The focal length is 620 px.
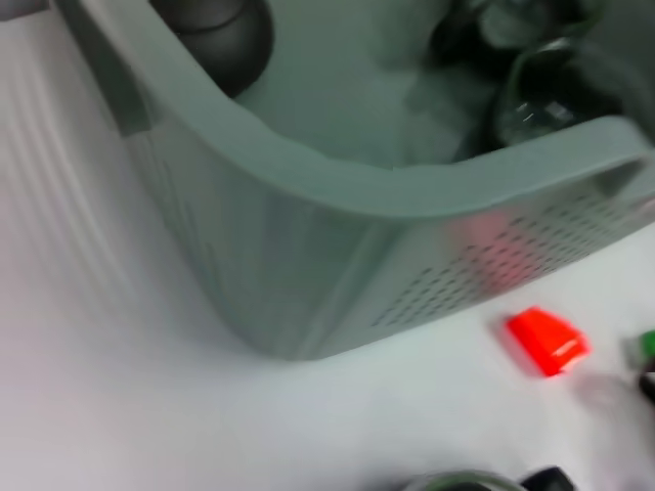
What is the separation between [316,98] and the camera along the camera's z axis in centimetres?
34.0

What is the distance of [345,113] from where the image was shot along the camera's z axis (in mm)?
339

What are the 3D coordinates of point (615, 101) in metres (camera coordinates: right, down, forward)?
(0.153, -0.077, 0.326)

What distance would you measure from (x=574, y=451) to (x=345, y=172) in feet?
0.769

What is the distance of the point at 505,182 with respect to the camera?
120mm

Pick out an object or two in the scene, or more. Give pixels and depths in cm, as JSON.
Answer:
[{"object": "grey-green storage bin", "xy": [307, 257], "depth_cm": 14.2}, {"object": "red wedge", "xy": [547, 342], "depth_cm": 29.2}]

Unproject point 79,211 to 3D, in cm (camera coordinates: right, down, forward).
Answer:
(-11.4, -1.8, 29.5)

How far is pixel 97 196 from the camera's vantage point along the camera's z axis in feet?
0.982

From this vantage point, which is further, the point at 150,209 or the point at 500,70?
the point at 500,70

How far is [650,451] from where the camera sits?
0.294 meters

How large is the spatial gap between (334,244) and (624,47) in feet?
1.108

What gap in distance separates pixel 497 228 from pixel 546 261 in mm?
99

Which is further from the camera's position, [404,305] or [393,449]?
[393,449]

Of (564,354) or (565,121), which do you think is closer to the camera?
(564,354)

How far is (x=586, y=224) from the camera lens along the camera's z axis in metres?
0.211

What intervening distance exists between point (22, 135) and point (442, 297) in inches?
8.51

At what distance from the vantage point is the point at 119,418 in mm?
264

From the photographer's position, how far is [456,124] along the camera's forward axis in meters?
0.347
